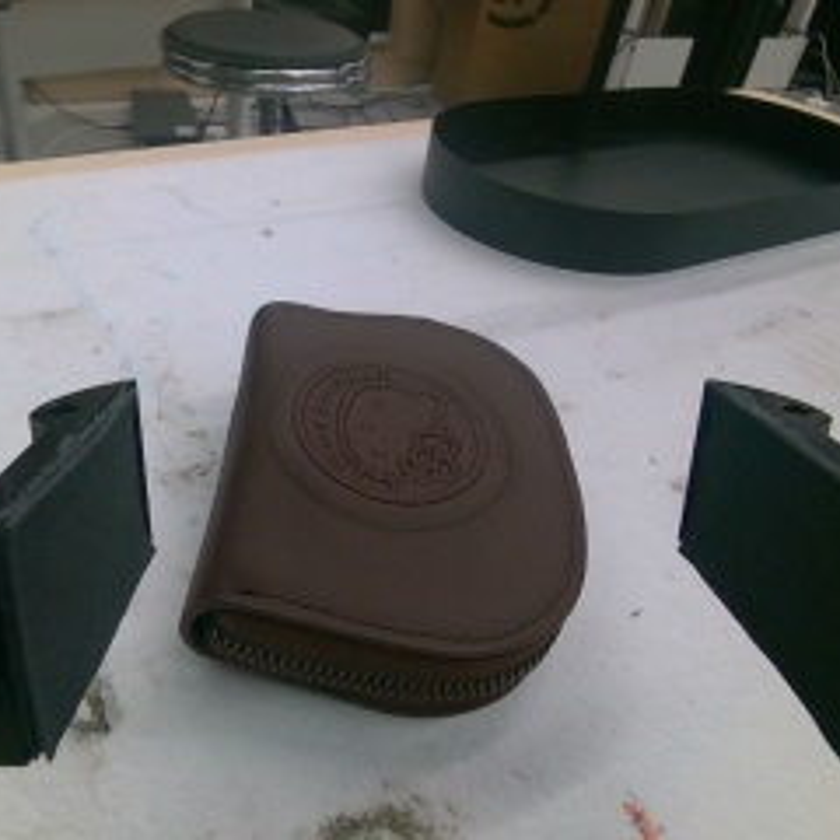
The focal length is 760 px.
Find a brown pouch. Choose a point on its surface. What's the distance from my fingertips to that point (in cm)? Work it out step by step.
Where the fingertips would meet: at (415, 470), depth ≈ 11.4 cm
Brown pouch: at (393, 565), depth ≈ 15.9 cm
Ahead = object depth − fingertip depth = 15.9 − 11.4 = 4.5 cm
Right of the fingertips ≈ -0.1 cm
Down from the fingertips ≈ 2.3 cm
Total distance = √(ahead² + right² + down²) = √(4.5² + (-0.1)² + 2.3²) = 5.1 cm
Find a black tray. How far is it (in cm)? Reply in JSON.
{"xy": [621, 183], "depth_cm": 43.9}
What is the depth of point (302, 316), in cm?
21.4
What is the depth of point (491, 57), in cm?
243.2
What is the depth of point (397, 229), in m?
0.359
